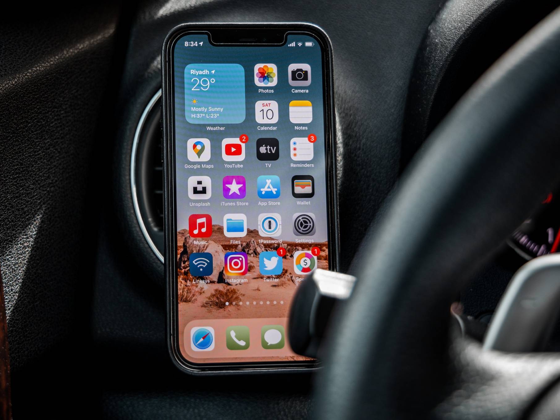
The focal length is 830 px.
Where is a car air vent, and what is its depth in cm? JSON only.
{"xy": [149, 176], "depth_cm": 38.0}
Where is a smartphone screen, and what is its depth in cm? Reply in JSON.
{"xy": [246, 191], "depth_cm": 35.2}
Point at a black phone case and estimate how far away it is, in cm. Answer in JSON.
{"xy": [171, 184], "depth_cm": 34.9}
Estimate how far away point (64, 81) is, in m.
0.372
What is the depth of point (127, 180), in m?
0.376
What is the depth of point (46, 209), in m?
0.362
